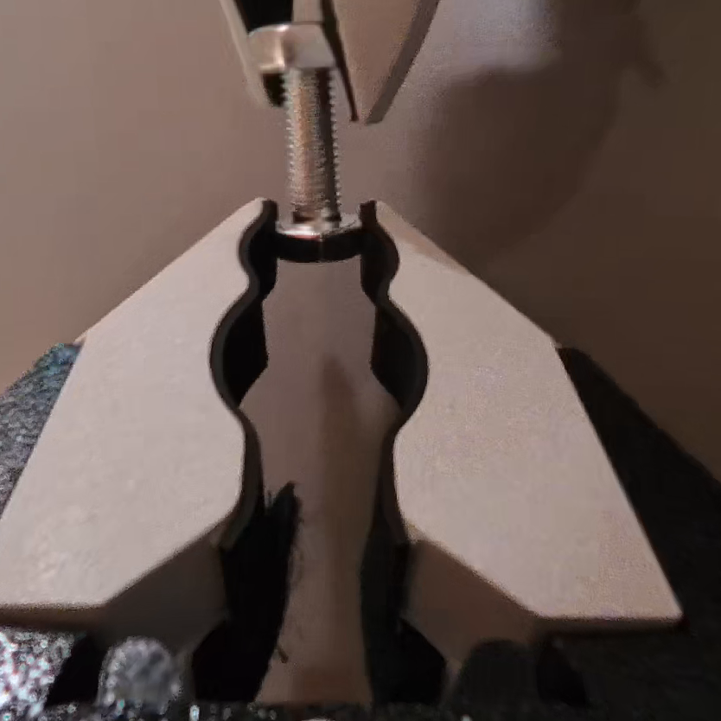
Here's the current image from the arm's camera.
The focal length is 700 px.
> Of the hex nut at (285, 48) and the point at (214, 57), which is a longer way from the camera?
the point at (214, 57)
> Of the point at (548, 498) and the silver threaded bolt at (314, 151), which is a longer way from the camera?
the silver threaded bolt at (314, 151)
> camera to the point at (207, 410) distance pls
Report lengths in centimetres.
about 8.5 cm
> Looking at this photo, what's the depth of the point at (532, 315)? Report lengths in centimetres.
about 14.2 cm
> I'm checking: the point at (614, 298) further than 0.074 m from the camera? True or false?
true
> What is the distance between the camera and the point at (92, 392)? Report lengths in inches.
about 3.4 in
